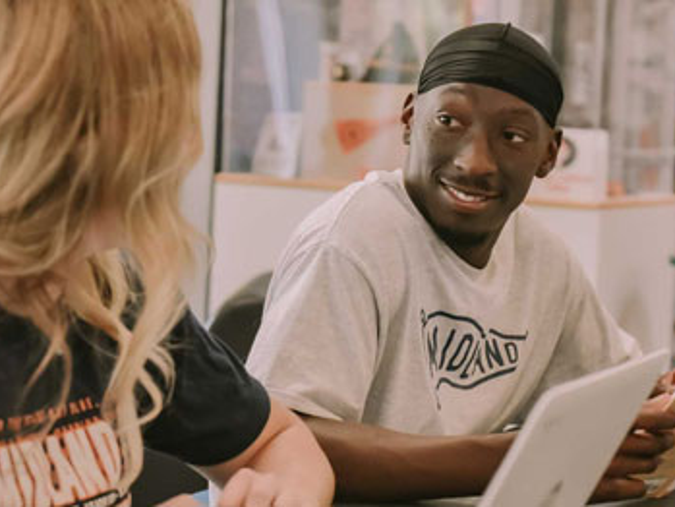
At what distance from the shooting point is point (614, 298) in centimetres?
454

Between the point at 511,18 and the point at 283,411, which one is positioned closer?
the point at 283,411

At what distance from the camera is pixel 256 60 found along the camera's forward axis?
5.10 metres

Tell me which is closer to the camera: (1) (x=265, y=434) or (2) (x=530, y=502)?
(2) (x=530, y=502)

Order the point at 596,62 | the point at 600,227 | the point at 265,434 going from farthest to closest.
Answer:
the point at 596,62, the point at 600,227, the point at 265,434

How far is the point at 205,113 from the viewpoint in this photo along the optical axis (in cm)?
505

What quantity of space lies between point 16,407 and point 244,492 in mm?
267

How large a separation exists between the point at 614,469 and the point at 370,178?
50 cm

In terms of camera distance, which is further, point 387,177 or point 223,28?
point 223,28

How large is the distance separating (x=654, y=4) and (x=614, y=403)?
667cm

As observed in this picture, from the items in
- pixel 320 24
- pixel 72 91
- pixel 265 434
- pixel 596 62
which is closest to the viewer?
pixel 72 91

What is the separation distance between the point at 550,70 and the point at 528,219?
0.26m

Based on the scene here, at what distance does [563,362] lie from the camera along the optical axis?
6.19ft

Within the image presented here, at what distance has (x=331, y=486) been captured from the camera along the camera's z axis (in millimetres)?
1423

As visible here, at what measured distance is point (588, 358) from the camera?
1875mm

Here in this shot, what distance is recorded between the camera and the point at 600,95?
22.3 ft

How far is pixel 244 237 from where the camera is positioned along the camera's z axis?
4.80 m

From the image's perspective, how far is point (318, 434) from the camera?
4.98 ft

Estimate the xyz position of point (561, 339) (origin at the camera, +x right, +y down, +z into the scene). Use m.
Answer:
(0.29, 0.11, 1.89)

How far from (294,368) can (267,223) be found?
3.21m

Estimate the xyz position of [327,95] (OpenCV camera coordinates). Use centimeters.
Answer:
(-3, -52, 479)

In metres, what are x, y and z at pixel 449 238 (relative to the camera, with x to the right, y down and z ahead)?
(0.13, -0.02, 1.74)

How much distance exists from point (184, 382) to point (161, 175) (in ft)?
0.98
